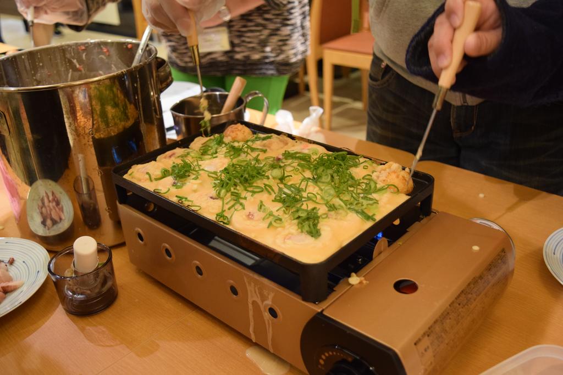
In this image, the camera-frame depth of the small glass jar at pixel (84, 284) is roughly 808 mm.
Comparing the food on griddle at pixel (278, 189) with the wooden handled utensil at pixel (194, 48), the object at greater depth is the wooden handled utensil.
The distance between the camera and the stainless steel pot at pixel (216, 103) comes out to 1101 mm.
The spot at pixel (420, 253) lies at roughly 734 mm from the camera.
